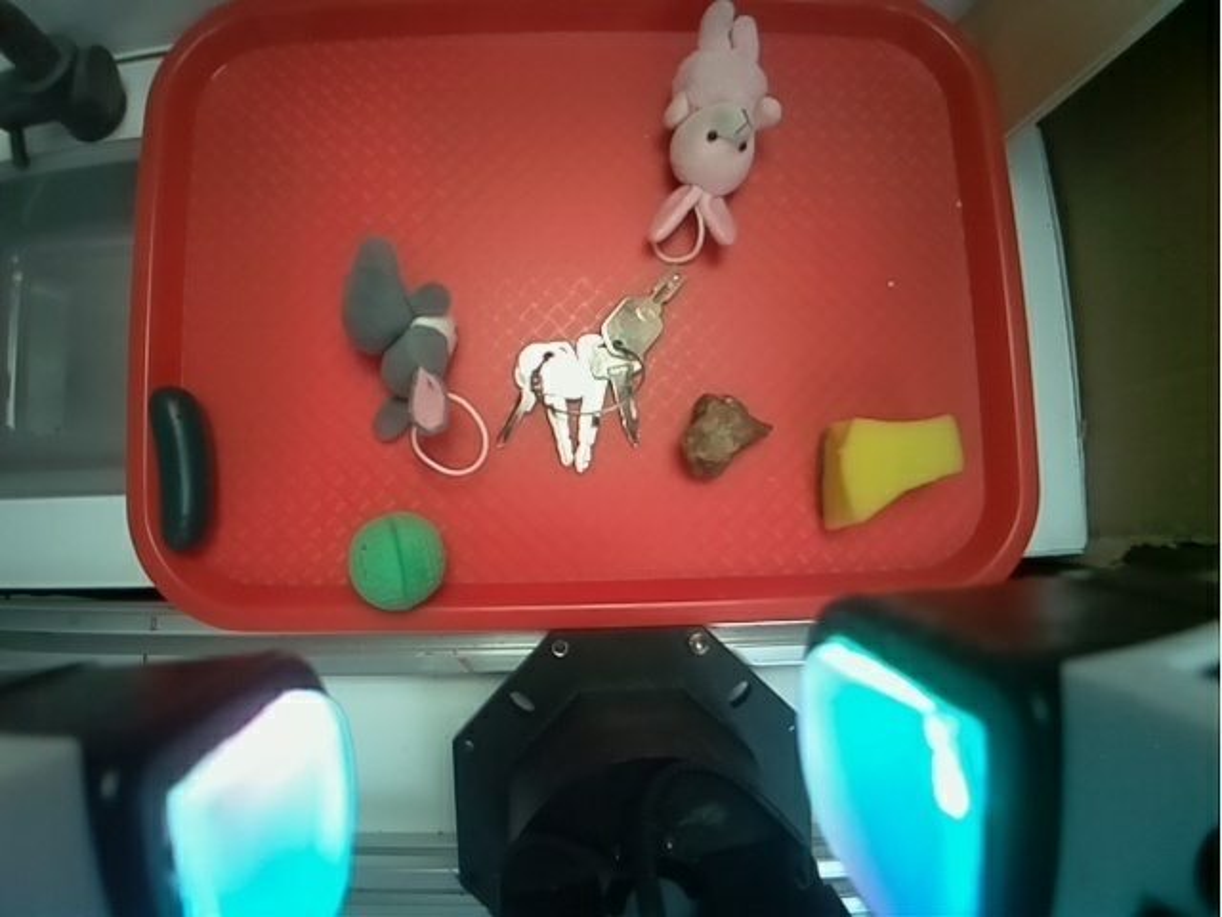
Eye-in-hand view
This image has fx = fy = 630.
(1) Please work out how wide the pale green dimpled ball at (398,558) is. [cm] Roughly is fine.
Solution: roughly 4 centimeters
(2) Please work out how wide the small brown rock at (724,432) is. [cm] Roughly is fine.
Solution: roughly 3 centimeters
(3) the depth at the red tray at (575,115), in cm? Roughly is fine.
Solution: The depth is 30 centimeters.
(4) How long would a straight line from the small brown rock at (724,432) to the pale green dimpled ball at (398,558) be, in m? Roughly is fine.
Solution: Roughly 0.14 meters in a straight line.
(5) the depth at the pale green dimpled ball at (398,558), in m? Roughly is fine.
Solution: It's roughly 0.26 meters from the lens.
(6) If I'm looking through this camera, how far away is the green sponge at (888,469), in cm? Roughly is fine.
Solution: Looks like 26 centimeters.
